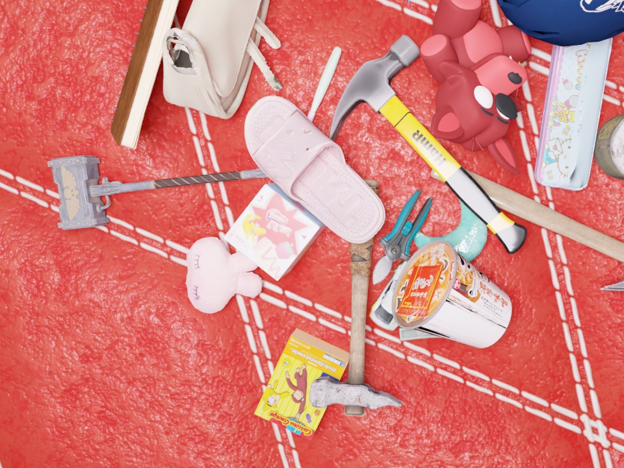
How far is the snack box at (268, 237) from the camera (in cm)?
81.1
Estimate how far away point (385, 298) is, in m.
0.82
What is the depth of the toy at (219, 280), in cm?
83.8
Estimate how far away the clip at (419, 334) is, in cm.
84.7
